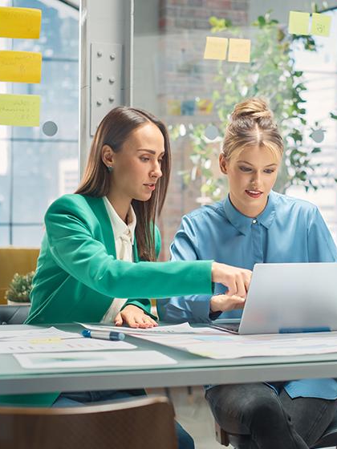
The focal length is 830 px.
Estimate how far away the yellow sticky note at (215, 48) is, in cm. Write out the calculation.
Opposite edges: (204, 48), (227, 48)
Real size across the line of sight ≈ 11.9 cm
Size in pixels = 227 − 204 = 23 px
Depth = focal length × real size / size in pixels = 830 × 11.9 / 23 = 429.4 cm
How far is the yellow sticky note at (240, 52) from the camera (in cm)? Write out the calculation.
Opposite edges: (239, 38), (239, 62)
Real size across the line of sight ≈ 12.5 cm
Size in pixels = 62 − 38 = 24 px
Depth = focal length × real size / size in pixels = 830 × 12.5 / 24 = 432.3 cm
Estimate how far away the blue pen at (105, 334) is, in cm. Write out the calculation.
Opposite edges: (81, 334), (125, 336)
Real size across the line of sight ≈ 9.4 cm
Size in pixels = √((125 − 81)² + (336 − 334)²) = 44 px
Depth = focal length × real size / size in pixels = 830 × 9.4 / 44 = 177.3 cm
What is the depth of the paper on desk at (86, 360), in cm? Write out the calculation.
Opposite edges: (18, 362), (170, 357)
Real size across the line of sight ≈ 27.3 cm
Size in pixels = √((170 − 18)² + (362 − 357)²) = 152 px
Depth = focal length × real size / size in pixels = 830 × 27.3 / 152 = 149.1 cm
